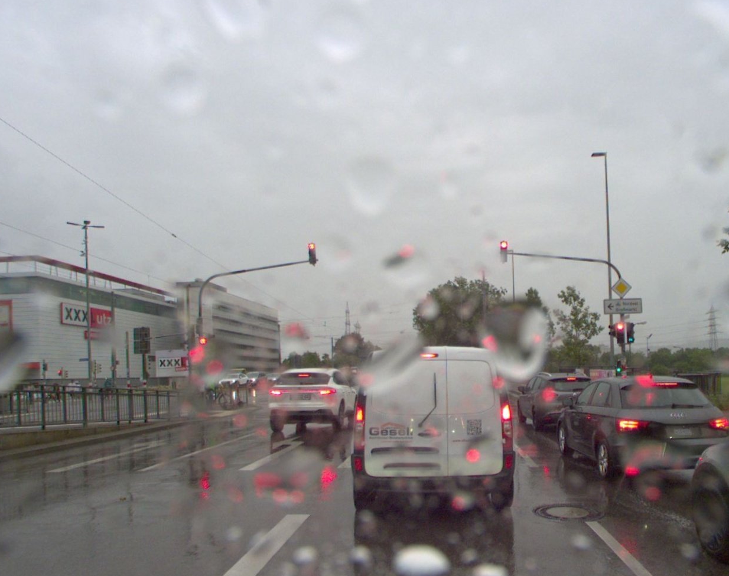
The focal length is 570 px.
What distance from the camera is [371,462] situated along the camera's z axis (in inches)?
226

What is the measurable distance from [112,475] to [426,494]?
12.2m

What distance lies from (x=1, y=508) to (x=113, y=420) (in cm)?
417

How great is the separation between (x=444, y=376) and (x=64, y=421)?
36.2ft

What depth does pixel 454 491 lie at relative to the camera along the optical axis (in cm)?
542

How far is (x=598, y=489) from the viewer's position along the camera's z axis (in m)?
6.70

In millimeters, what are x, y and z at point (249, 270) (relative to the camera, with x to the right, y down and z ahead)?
(-4410, -613, 24338)

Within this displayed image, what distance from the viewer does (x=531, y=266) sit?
23116 millimetres

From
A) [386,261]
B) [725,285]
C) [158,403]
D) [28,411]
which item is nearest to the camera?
[386,261]

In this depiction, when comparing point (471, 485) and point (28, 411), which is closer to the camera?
point (471, 485)

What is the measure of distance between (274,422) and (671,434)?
10.0 m

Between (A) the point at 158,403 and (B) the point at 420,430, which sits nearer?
(B) the point at 420,430

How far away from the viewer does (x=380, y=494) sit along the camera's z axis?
554cm

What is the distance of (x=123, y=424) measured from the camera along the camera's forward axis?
52.1 ft

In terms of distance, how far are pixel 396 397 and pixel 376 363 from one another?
1.34 ft

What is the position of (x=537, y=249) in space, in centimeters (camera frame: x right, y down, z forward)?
(722, -157, 2305)

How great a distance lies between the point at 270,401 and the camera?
48.1 ft

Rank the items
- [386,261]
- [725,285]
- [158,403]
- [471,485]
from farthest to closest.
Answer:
[725,285], [158,403], [386,261], [471,485]

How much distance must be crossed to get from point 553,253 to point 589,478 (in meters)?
16.9

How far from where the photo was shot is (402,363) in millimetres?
5921

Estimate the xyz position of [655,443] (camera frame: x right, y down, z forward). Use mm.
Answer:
(3677, 1906, 6598)

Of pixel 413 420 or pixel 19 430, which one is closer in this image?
pixel 413 420

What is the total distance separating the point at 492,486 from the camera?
5.53m
